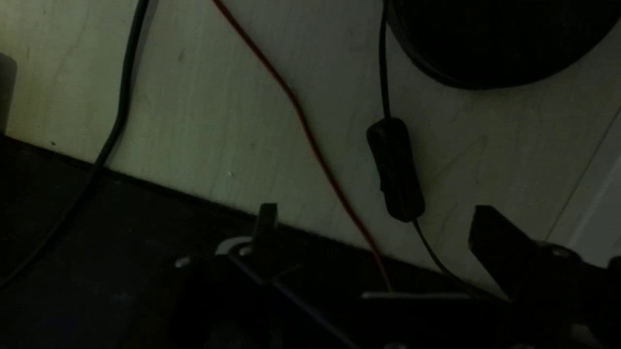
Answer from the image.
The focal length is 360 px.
Q: What's the z-distance of the black inline switch from the camera (meters)? No need to be exact. Number only.
A: 0.19
Q: Work out how long the black inline switch is. Measure in meters. No need to be exact. Number only.
A: 0.06
Q: What width must the gripper clear to close on the black inline switch (meters)? No need to be exact. Number only.
A: 0.02
